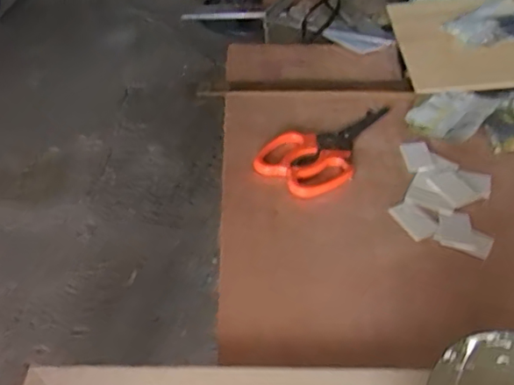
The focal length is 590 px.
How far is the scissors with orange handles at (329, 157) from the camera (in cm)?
59.8
